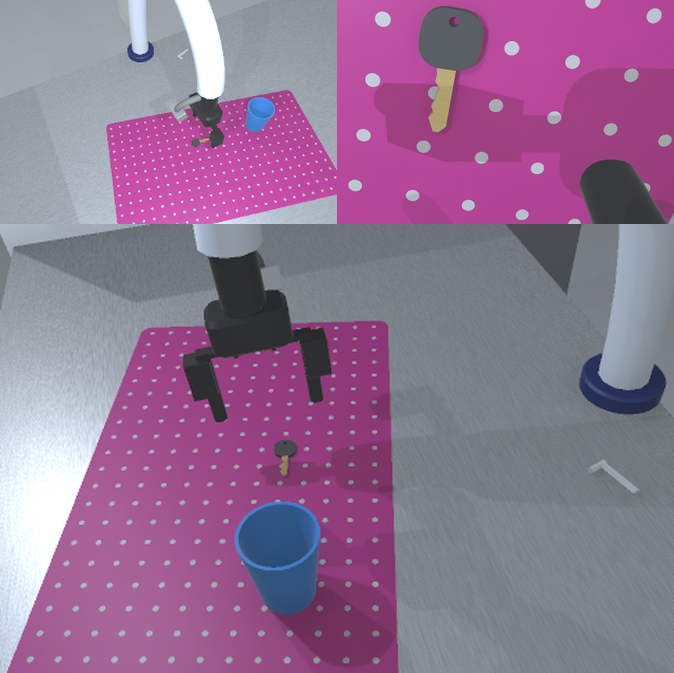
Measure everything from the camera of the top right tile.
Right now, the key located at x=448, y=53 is 0.071 m from the gripper tips.
